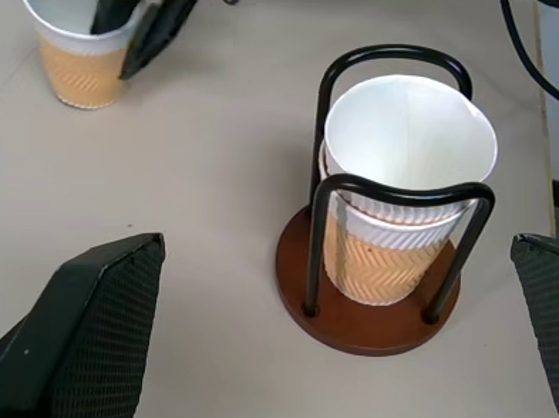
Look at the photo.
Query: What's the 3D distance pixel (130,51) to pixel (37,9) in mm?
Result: Straight line: 70 millimetres.
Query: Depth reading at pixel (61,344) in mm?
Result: The camera is 64 millimetres from pixel (61,344).
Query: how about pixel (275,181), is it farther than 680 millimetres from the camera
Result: no
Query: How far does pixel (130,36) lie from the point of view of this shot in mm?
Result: Maybe 359 millimetres.
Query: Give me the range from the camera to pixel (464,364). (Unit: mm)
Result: Looks like 301 millimetres.
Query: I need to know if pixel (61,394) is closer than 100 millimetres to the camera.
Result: yes
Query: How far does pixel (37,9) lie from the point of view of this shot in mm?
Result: I'd estimate 369 millimetres.
